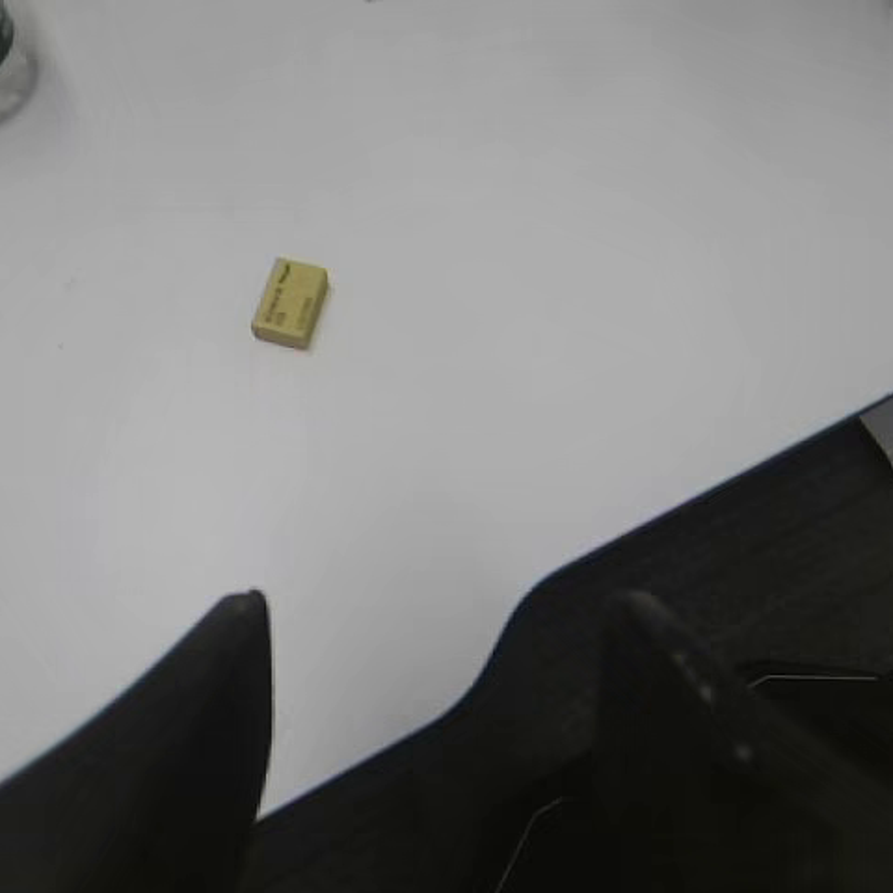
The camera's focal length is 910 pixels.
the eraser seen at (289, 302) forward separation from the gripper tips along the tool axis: 9.5 in
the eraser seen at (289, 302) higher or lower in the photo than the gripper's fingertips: higher
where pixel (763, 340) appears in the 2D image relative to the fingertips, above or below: above
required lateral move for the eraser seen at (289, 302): left
